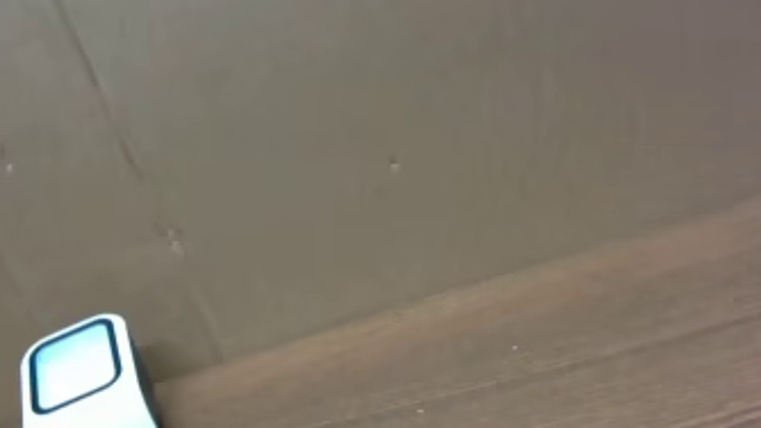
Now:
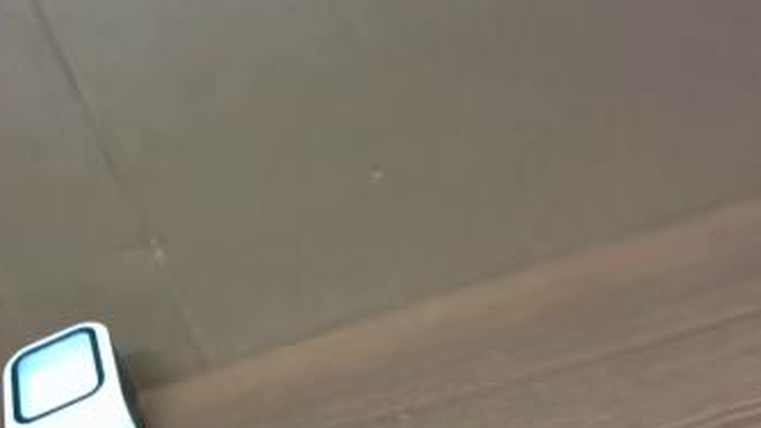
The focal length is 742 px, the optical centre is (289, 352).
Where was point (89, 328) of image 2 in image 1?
[107, 320]
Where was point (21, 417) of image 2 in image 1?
[39, 408]
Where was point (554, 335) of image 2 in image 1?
[574, 330]
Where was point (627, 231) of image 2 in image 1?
[649, 225]
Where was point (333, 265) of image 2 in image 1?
[351, 258]
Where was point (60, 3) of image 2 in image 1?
out of view
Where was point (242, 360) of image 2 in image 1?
[259, 353]
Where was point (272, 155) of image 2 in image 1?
[290, 148]
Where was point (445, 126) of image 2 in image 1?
[465, 119]
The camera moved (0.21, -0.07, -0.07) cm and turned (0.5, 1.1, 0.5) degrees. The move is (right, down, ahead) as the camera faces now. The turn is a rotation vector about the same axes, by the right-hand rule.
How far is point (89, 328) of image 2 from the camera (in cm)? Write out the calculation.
In image 1: (107, 320)
Lens distortion: small
With the camera's turn undone = (107, 320) rotated by (-0.5, -1.1, -0.5) degrees = (92, 328)
Parallax in x = 92 − 89 = 3 px, too small to triangulate
Depth by eye ≈ 58.4 cm
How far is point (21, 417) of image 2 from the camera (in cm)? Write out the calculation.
In image 1: (39, 408)
Lens distortion: small
With the camera's turn undone = (39, 408) rotated by (-0.5, -1.1, -0.5) degrees = (23, 417)
Parallax in x = 23 − 21 = 2 px, too small to triangulate
Depth by eye ≈ 53.4 cm
